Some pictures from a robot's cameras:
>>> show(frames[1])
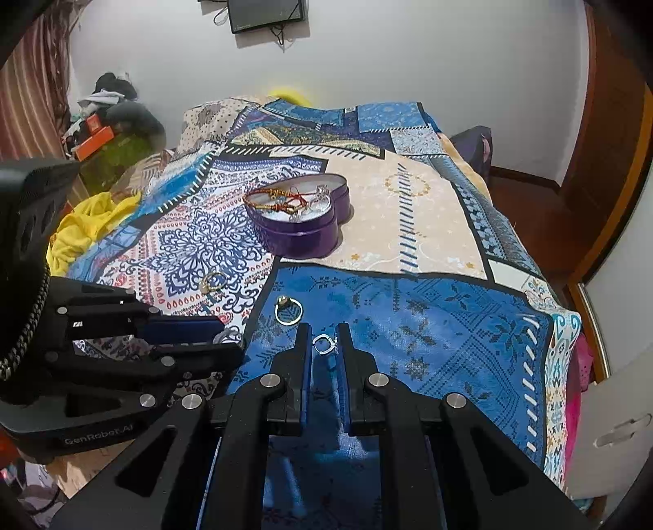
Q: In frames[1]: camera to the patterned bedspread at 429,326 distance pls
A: It's roughly 0.131 m from the lens.
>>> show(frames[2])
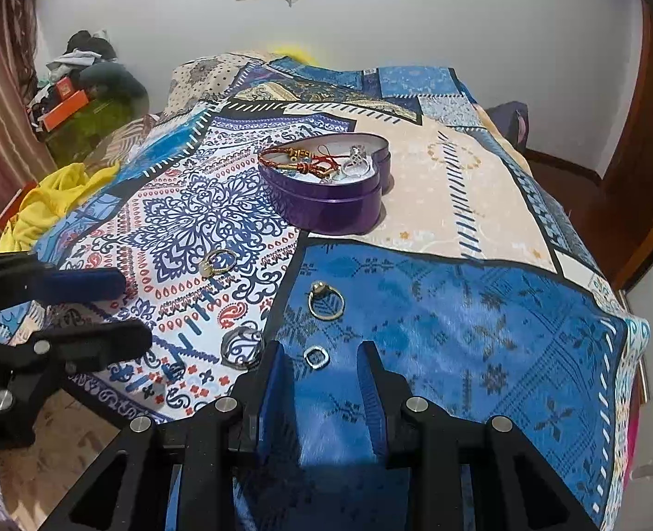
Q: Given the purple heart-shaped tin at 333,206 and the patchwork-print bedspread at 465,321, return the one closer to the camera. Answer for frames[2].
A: I'd say the patchwork-print bedspread.
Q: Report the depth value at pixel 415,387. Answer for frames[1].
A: The depth is 0.115 m.
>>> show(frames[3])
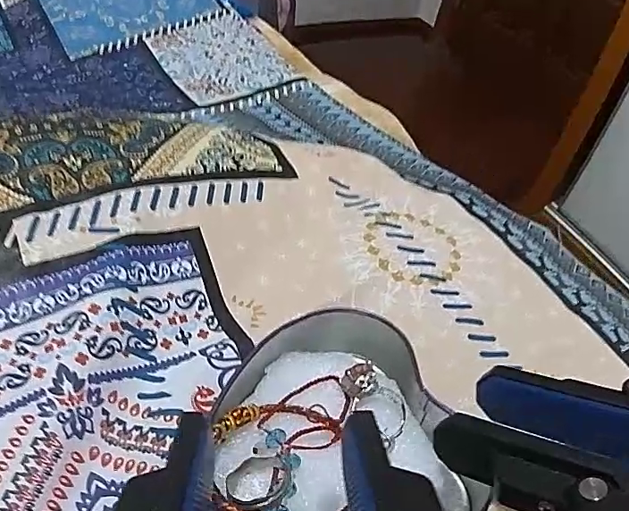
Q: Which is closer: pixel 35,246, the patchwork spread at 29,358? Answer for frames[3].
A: The patchwork spread at 29,358 is the nearer one.
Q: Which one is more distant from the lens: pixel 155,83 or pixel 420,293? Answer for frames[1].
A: Pixel 155,83 is deeper.
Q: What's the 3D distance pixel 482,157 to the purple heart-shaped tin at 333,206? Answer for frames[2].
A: About 0.194 m.
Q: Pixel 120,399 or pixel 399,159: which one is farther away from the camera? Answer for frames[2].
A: Probably pixel 399,159.
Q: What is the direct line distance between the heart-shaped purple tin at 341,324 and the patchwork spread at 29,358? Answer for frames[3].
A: My estimate is 0.124 m.
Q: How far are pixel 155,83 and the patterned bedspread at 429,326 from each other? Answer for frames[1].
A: It comes to 1.981 m.
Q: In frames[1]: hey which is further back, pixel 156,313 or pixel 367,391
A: It's pixel 156,313.
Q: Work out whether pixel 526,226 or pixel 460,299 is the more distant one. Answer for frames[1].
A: Pixel 526,226 is deeper.
